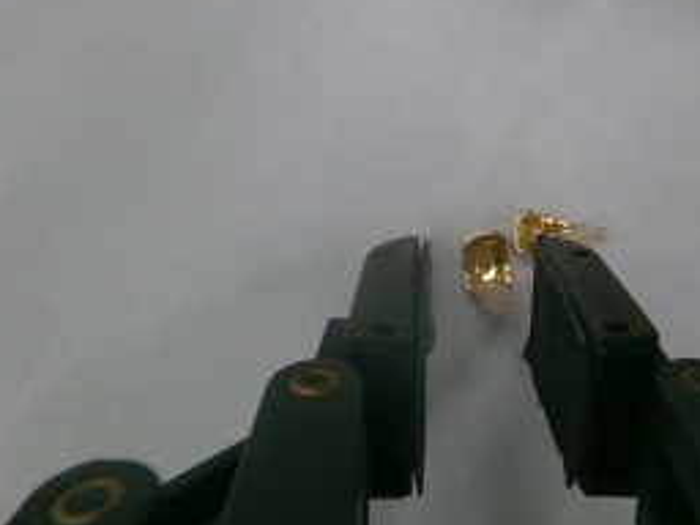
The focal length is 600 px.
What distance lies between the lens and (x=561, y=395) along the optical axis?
81 millimetres

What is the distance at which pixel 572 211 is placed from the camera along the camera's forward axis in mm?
120

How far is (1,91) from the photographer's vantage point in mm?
129

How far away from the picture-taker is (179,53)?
128 millimetres

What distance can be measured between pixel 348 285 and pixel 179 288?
0.034m

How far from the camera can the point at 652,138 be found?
12.0cm

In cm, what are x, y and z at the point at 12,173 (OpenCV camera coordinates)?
(-6.7, -1.8, 12.8)

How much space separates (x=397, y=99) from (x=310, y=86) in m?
0.019

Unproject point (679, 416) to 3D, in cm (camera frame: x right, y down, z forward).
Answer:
(3.6, 1.7, 6.0)

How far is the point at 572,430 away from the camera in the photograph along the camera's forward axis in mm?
77

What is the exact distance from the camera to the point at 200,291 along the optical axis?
0.123m

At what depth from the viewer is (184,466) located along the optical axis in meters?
0.120

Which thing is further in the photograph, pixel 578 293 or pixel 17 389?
pixel 17 389

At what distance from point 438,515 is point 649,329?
0.213ft

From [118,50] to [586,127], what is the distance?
0.327 feet

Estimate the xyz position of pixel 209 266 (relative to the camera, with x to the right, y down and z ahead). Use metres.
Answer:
(-0.028, 0.001, 0.123)

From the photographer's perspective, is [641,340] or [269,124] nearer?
[641,340]

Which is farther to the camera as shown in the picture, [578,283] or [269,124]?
[269,124]

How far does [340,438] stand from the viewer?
61 mm

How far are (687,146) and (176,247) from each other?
0.359 feet

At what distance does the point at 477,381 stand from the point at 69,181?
0.300 ft
